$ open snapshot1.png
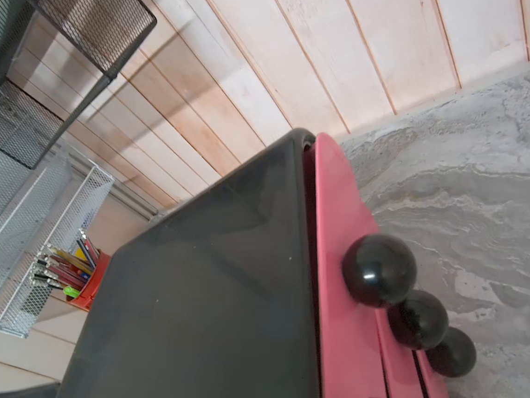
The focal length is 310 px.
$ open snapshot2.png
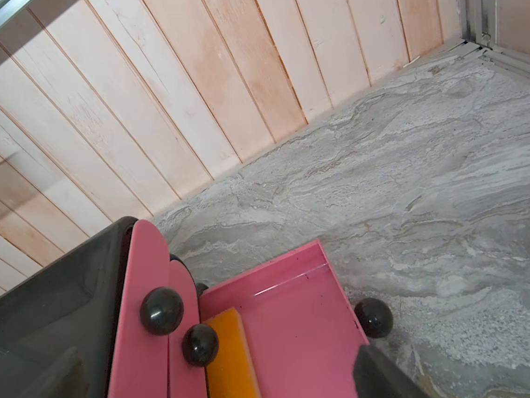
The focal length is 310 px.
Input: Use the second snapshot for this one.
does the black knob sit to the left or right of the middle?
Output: Left.
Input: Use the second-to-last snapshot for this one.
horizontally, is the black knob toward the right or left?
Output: Right.
